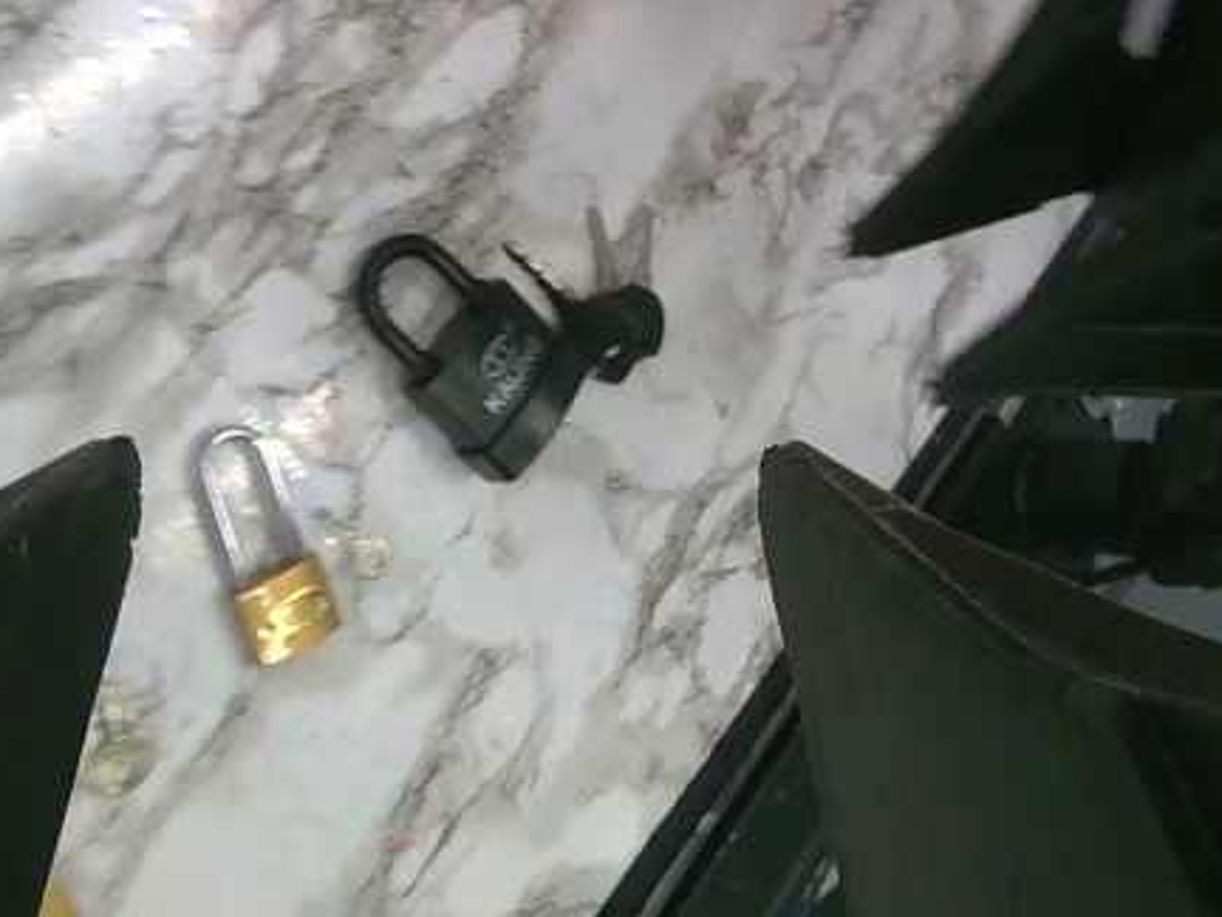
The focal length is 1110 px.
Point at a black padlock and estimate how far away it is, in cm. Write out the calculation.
Pixel: (499, 377)
Edge pixels: (369, 253), (551, 435)
Size in the image = √((551 − 369)² + (435 − 253)²) = 257 px
True size ≈ 8.9 cm
Distance = focal length × true size / size in the image = 1110 × 8.9 / 257 = 38.4 cm
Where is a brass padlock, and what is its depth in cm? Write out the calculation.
Pixel: (287, 607)
Edge pixels: (219, 430), (302, 650)
Size in the image = √((302 − 219)² + (650 − 430)²) = 235 px
True size ≈ 7.3 cm
Distance = focal length × true size / size in the image = 1110 × 7.3 / 235 = 34.5 cm
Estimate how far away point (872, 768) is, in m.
0.105
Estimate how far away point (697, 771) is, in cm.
46.1
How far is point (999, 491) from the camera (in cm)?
59.6
